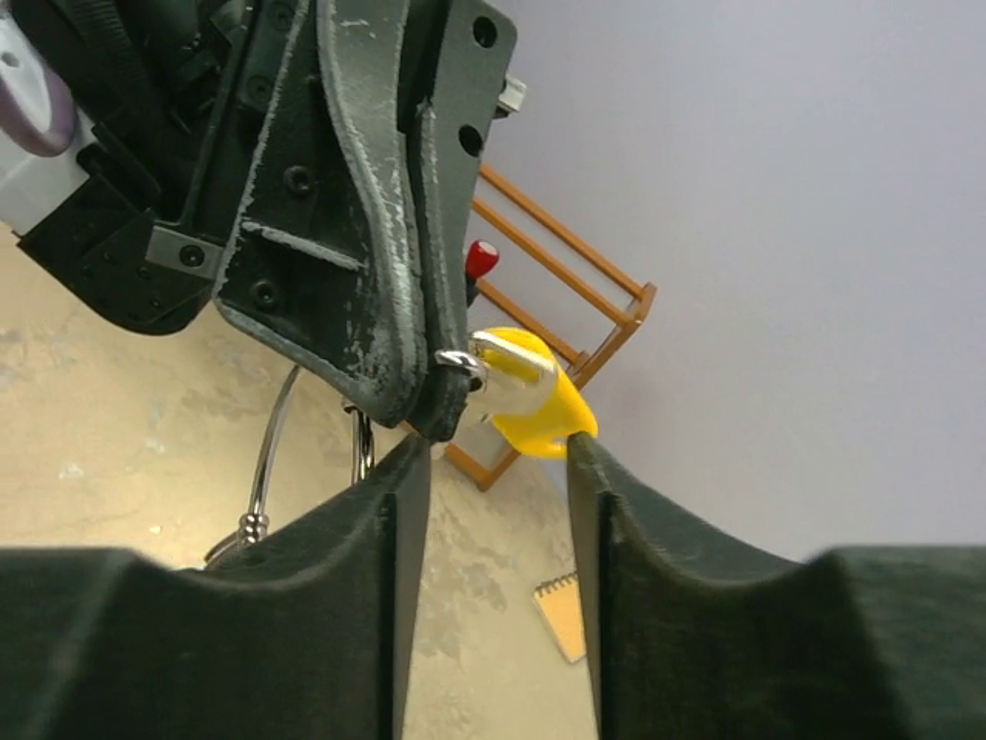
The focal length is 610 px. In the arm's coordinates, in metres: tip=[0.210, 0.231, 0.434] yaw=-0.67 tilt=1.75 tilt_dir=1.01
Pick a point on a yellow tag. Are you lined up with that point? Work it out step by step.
Yellow tag: at (539, 435)
Where the gripper would land if lowered straight down: (498, 442)
Offset right in the image ≈ 0.007 m
Offset up in the image ≈ 0.001 m
Image right, in the arm's axes = (cos(yaw), sin(yaw)) = (cos(-0.67), sin(-0.67)) = (0.784, -0.621)
Image up, in the arm's axes = (-sin(yaw), cos(yaw)) = (0.621, 0.784)
Move = offset right · image right + offset up · image up = 0.007 · (0.784, -0.621) + 0.001 · (0.621, 0.784) = (0.006, -0.004) m
Goal = tip + move = (0.210, 0.231) + (0.006, -0.004) = (0.216, 0.227) m
Length of the move = √(0.006² + (-0.004)²) = 0.007 m
Lined up (within 0.02 m)? 0.007 < 0.02, so yes
